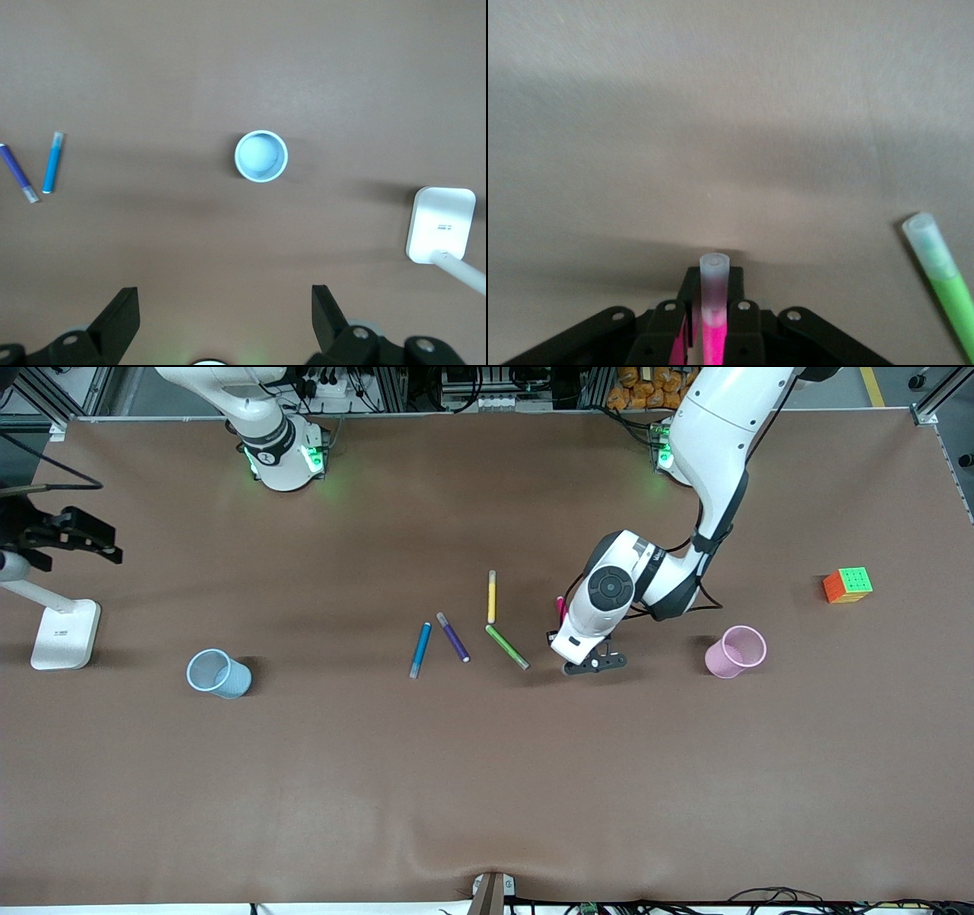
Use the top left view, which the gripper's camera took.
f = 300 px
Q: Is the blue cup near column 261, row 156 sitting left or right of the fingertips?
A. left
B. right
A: B
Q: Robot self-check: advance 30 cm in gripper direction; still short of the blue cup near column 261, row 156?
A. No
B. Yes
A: B
